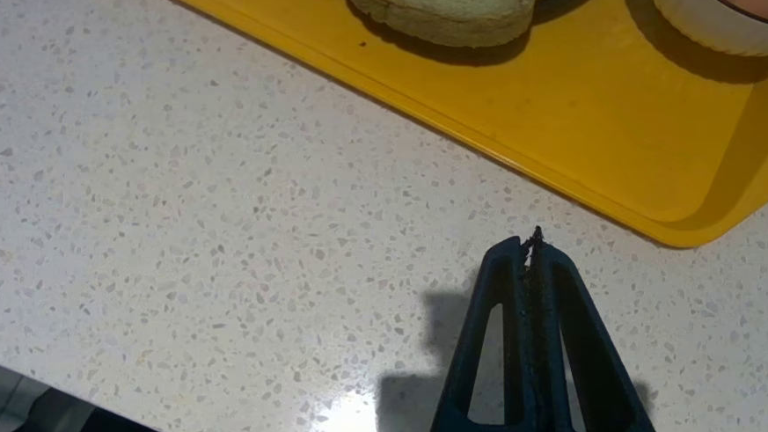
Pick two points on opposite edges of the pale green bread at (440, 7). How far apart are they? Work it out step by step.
True size ≈ 7.6 cm
Edge pixels: (356, 7), (533, 7)
Apparent size = 533 - 356 = 177 px
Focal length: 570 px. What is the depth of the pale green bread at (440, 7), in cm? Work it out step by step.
Depth = focal length * true size / apparent size = 570 * 7.6 / 177 = 24.5 cm
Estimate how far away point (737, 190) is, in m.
0.24
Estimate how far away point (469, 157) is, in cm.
26.7
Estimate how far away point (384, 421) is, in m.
0.24
